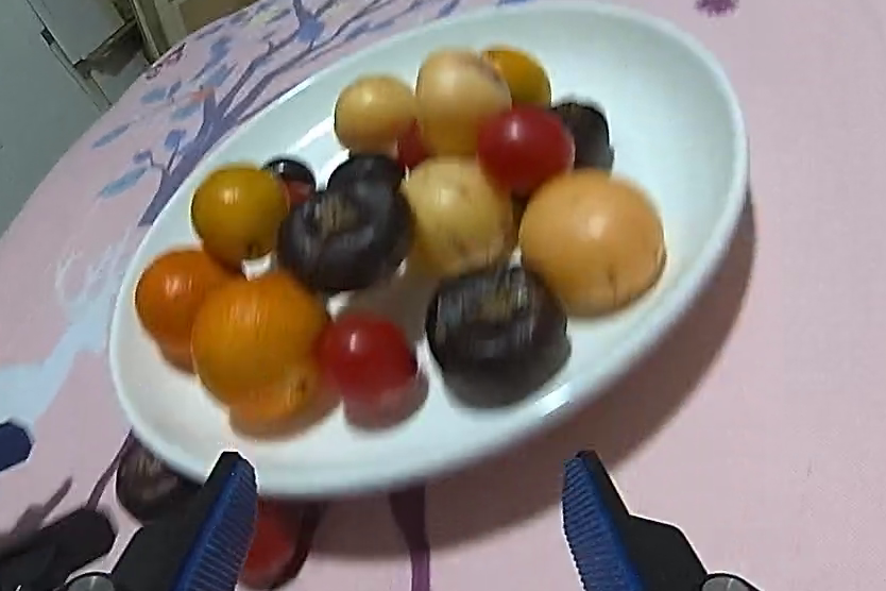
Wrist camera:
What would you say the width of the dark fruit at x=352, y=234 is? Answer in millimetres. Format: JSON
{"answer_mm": 44}
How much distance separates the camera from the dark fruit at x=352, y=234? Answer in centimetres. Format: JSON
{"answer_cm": 19.1}
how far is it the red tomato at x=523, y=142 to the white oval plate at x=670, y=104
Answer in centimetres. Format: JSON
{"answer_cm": 7.1}
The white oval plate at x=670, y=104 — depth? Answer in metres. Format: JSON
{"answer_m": 0.224}
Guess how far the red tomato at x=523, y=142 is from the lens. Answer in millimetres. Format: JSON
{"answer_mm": 199}
